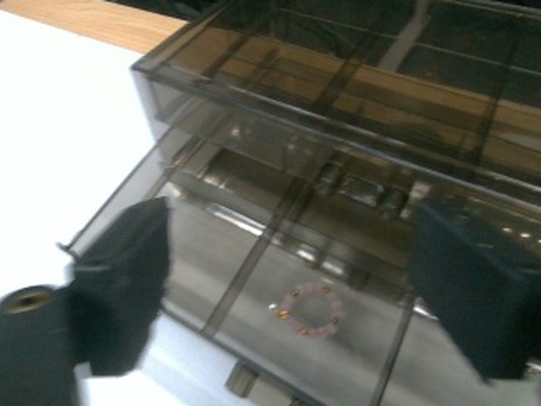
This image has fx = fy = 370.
(1) Can the camera see the pulled-out drawer right now?
Solution: Yes.
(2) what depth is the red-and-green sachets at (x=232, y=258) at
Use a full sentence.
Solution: I'd need a view that shows the red-and-green sachets, and this one doesn't.
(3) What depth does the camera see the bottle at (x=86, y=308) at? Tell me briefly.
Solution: I can't tell, because I don't see any bottle.
